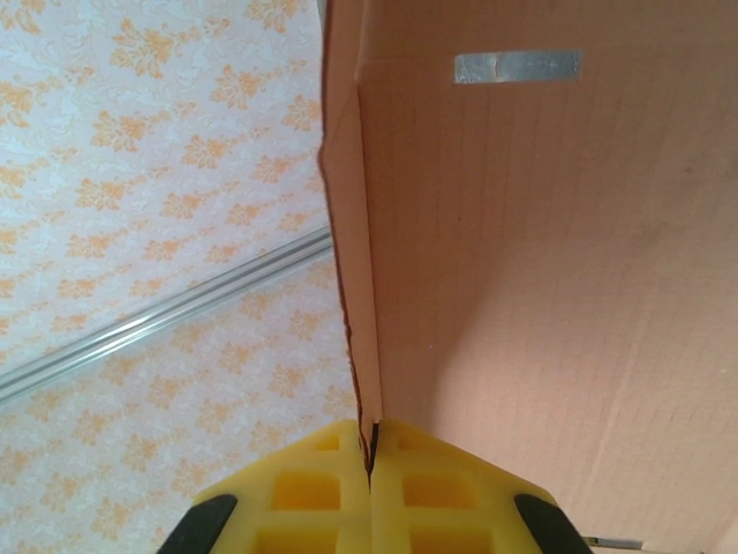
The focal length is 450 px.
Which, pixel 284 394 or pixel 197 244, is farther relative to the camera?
pixel 284 394

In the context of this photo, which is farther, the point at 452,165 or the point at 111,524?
the point at 111,524

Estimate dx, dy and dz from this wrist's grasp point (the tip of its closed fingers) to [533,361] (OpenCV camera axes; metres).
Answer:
(0.039, -0.013, 0.018)

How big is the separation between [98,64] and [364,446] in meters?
0.438

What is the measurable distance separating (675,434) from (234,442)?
0.669m

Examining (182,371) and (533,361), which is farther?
(182,371)

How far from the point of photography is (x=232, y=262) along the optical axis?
74.8cm

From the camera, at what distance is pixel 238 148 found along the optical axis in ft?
1.760

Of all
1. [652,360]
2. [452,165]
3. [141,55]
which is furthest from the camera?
[141,55]

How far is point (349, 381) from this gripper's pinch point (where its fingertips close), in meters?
0.632

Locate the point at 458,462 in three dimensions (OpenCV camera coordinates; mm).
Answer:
(14, 30, 72)

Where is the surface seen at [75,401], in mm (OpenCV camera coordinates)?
(-482, 206, 722)

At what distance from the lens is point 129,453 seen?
68.6 cm

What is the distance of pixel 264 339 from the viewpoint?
744 millimetres

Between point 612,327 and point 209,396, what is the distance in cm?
71.0

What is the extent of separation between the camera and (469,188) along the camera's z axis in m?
0.090

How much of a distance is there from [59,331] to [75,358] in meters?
0.064

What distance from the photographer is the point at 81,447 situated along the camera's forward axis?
0.694 m

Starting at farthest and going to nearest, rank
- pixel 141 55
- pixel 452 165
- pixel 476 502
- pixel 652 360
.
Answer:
pixel 141 55
pixel 652 360
pixel 452 165
pixel 476 502

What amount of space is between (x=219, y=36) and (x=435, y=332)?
1.340 ft

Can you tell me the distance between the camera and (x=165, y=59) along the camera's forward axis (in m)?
0.404

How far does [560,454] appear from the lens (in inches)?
5.10

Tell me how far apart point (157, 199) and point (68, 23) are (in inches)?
9.03

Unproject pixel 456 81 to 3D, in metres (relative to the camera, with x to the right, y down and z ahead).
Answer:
(0.015, -0.034, 0.079)

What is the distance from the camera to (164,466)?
0.675 metres

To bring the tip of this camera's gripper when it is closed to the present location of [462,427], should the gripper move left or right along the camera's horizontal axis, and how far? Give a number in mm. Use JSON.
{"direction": "right", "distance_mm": 24}

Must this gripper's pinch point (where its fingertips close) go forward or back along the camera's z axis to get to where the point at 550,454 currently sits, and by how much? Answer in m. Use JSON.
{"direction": "forward", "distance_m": 0.036}
